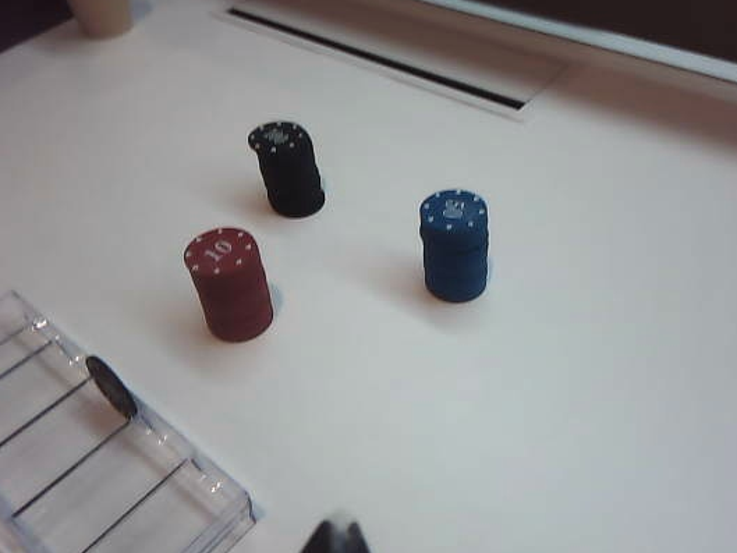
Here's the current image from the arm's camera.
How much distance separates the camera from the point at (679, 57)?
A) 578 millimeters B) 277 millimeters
A
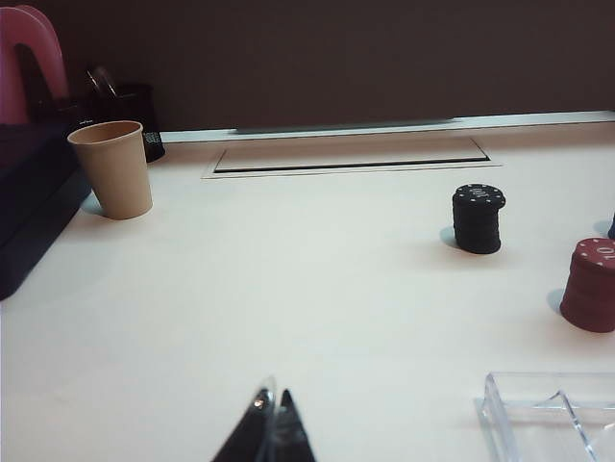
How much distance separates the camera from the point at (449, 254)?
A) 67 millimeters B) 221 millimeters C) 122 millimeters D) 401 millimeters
D
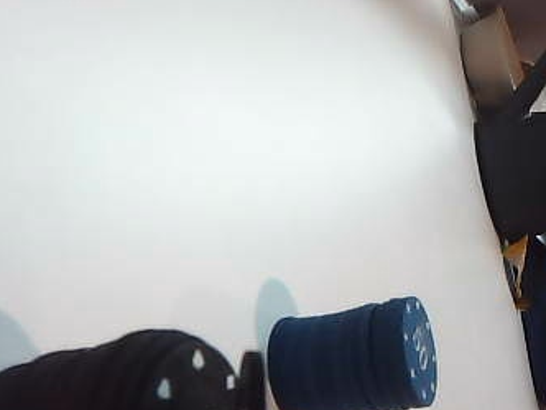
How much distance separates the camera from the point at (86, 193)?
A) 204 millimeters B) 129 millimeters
A
